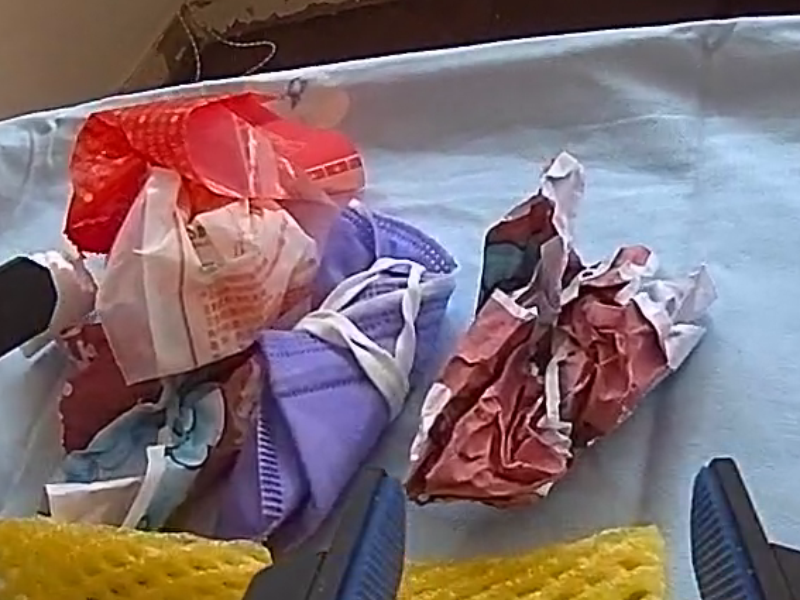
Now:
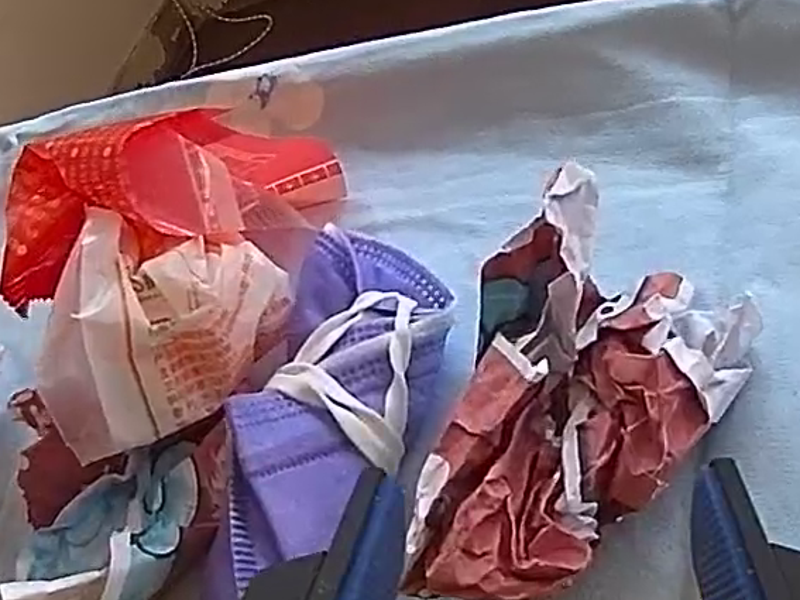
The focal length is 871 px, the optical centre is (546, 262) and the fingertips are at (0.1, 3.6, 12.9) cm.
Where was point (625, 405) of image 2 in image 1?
[599, 345]
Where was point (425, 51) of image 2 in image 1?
[436, 66]
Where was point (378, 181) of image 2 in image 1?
[392, 175]
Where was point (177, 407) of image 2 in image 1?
[214, 341]
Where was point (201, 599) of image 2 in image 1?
[220, 514]
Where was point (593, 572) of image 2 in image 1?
[566, 479]
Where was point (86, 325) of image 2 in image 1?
[147, 260]
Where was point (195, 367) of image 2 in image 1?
[233, 308]
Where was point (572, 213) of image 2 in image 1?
[563, 195]
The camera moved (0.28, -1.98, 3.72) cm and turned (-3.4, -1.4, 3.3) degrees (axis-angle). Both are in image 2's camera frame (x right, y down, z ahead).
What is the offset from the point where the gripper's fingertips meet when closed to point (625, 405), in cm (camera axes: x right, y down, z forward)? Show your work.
Same point in image 1: (599, 345)
Lens distortion: small
Without the rotation = (599, 345) rotated by (3.4, 1.4, -3.3) degrees = (623, 289)
Disparity in y = 289 - 405 = -116 px
Pixels from centre = 289 - 262 = 27 px
Depth = (focal length * move down - pixels from centre * move ahead) / disparity = (871 * (-1.98) - 27 * 3.72) / (-116) = (-1724.58 - 100.44) / (-116) = -1825.02 / (-116) = 15.7 cm
Right of the camera = (x - centre x) * depth / focal length = (625 - 546) * 15.7 / 871 = 1.4 cm
Down from the camera = (y - centre y) * depth / focal length = (405 - 262) * 15.7 / 871 = 2.6 cm
From the fingertips = (right, down, depth) - fingertips = (1.4, 2.6, 15.7) - (0.1, 3.6, 12.9) = (1.3, -1.0, 2.8) cm
Between the fingers? no
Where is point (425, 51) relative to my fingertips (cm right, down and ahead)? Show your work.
Same point in image 1: (436, 66)
Lens distortion: small
Without the rotation = (436, 66) rotated by (3.4, 1.4, -3.3) degrees = (443, 18)
Disparity in y = 18 - 51 = -33 px
Pixels from centre = 18 - 262 = -244 px
Depth = (focal length * move down - pixels from centre * move ahead) / disparity = (871 * (-1.98) - (-244) * 3.72) / (-33) = (-1724.58 - (-907.68)) / (-33) = -816.9 / (-33) = 24.8 cm
Right of the camera: about -3.5 cm
Down from the camera: about -6.1 cm
From the fingertips = (right, down, depth) - fingertips = (-3.5, -6.1, 24.8) - (0.1, 3.6, 12.9) = (-3.6, -9.7, 11.9) cm
Between the fingers? no
